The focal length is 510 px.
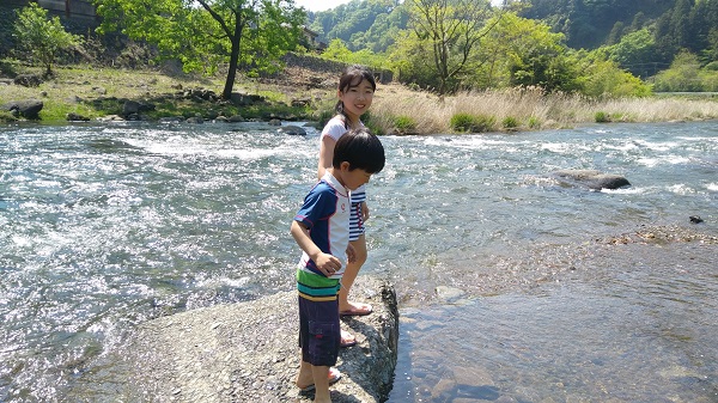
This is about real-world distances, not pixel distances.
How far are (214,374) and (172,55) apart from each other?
24.1m

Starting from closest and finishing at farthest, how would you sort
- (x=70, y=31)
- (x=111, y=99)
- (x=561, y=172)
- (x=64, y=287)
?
1. (x=64, y=287)
2. (x=561, y=172)
3. (x=111, y=99)
4. (x=70, y=31)

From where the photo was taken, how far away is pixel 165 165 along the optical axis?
10000 millimetres

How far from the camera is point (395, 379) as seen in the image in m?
2.99

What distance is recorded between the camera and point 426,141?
50.7ft

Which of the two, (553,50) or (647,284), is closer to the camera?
(647,284)

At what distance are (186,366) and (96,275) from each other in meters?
2.08

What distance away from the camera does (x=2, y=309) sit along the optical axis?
12.5 ft

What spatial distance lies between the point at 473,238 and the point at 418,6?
27.9 meters

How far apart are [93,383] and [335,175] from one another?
189cm

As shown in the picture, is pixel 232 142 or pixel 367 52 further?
pixel 367 52

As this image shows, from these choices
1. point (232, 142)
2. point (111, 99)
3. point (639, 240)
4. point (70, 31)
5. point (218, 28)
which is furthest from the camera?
point (70, 31)

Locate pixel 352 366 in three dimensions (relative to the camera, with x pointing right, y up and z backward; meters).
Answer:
(-0.04, -0.92, -2.82)

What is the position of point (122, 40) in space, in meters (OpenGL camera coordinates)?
(-14.89, 10.18, -32.00)

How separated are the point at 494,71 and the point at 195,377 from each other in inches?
1391

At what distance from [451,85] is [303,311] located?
113 feet

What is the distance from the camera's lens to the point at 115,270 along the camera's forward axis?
15.2 feet

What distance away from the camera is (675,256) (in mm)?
5371

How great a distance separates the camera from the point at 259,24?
2464 cm

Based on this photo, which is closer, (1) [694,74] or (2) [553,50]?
(2) [553,50]

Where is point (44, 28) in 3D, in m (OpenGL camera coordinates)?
(-13.18, 7.28, -21.31)

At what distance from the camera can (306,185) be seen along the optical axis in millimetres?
8812

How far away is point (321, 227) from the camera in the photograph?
244 cm
